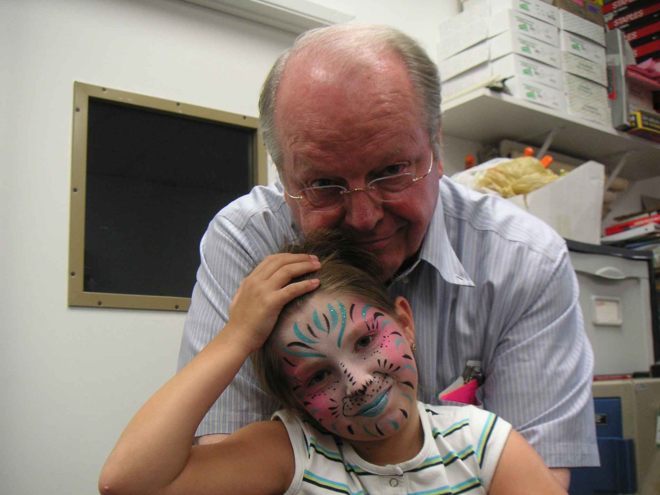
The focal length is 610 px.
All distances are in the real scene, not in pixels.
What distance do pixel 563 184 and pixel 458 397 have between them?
134cm

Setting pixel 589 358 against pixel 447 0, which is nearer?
pixel 589 358

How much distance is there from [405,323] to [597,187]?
1637mm

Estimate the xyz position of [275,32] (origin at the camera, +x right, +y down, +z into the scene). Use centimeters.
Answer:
(-22, -86, 244)

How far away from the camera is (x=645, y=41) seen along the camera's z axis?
3064mm

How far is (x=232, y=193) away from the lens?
7.54ft

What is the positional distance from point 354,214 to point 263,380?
34cm

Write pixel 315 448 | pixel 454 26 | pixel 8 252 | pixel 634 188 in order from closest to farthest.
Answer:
pixel 315 448
pixel 8 252
pixel 454 26
pixel 634 188

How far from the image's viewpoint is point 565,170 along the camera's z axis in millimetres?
2785

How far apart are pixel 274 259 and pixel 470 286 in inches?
16.4

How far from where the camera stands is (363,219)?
108cm

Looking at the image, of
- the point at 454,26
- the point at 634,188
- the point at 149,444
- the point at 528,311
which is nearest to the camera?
the point at 149,444

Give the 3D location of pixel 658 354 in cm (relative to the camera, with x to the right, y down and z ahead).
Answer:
(133, 44, 245)

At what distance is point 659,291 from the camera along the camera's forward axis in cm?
287

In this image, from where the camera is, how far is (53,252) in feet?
6.12

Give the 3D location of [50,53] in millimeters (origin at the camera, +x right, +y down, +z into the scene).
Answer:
(-892, -619, 1936)

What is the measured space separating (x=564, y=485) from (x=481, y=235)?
1.69ft

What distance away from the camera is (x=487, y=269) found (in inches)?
48.9

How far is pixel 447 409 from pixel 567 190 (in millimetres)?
1451

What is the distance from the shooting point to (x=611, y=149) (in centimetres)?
301

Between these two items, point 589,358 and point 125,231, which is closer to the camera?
point 589,358

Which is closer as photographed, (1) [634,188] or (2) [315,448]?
(2) [315,448]

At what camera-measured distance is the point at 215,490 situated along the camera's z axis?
90 cm
